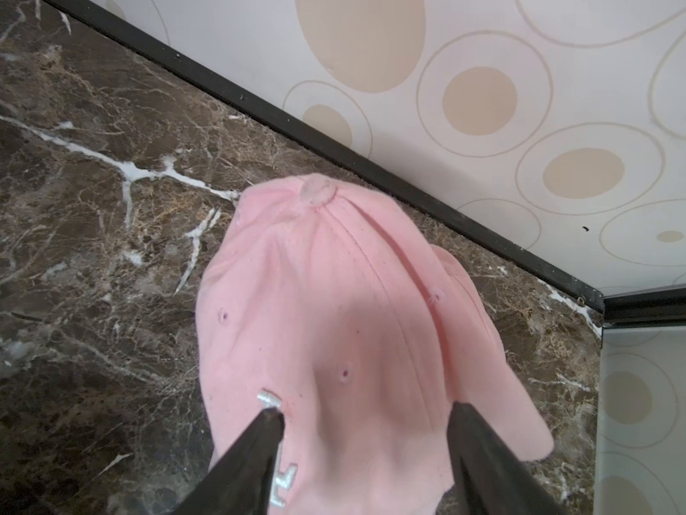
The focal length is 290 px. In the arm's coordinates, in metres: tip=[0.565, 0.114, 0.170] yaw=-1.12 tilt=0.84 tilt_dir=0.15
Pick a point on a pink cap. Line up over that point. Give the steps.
Pink cap: pixel (347, 329)
Spot straight below the gripper: (309, 384)
Offset right in the image ≈ -0.007 m, after correcting for the viewing angle (in raw pixels, the point is right of the landing spot)
Offset up in the image ≈ 0.028 m
Image right, in the arm's axes = (cos(yaw), sin(yaw)) = (cos(-1.12), sin(-1.12)) = (0.436, -0.900)
Image up, in the arm's axes = (-sin(yaw), cos(yaw)) = (0.900, 0.436)
Move = offset right × image right + offset up × image up = -0.007 × (0.436, -0.900) + 0.028 × (0.900, 0.436) = (0.022, 0.019) m
Target = tip + move = (0.565, 0.114) + (0.022, 0.019) = (0.587, 0.133) m
Distance to move = √(0.022² + 0.019²) = 0.029 m
Lined up before moving (within 0.02 m)? 0.029 ≥ 0.02, so no
